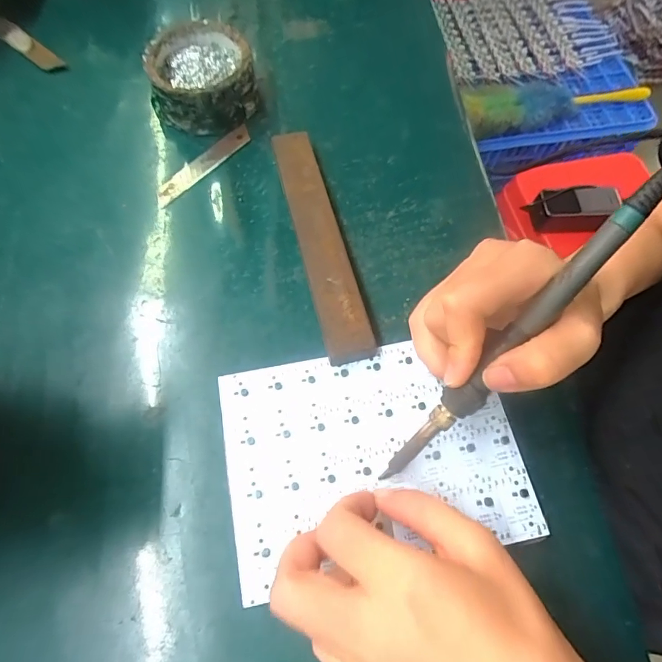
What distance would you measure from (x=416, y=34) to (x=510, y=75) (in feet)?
1.857

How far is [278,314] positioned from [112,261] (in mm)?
129

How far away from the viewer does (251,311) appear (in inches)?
12.04

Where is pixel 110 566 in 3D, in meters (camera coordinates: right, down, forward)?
(-0.123, 0.131, 0.244)

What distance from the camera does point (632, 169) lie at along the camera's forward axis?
0.802m

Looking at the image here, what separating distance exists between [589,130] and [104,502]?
1.013 m

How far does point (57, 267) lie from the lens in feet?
1.035

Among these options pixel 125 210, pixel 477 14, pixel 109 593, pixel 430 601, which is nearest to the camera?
pixel 430 601

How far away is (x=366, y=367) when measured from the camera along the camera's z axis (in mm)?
279

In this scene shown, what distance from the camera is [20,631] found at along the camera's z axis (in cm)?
22.9

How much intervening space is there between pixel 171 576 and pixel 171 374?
11.8 cm

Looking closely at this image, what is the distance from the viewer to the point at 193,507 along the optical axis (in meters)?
0.256

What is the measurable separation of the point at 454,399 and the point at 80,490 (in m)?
0.220

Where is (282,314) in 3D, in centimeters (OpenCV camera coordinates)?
(-3.4, -1.1, 30.4)

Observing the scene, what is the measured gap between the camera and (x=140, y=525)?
253 millimetres

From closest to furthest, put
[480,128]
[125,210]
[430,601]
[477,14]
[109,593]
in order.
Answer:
[430,601] < [109,593] < [125,210] < [480,128] < [477,14]

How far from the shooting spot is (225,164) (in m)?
0.357

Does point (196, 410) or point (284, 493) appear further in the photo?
point (196, 410)

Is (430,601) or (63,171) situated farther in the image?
(63,171)

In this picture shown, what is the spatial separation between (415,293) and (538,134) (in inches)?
28.02

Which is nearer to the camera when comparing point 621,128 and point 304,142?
point 304,142

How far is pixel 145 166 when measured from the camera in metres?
0.354

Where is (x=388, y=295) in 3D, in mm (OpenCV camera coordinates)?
(41, -25, 313)
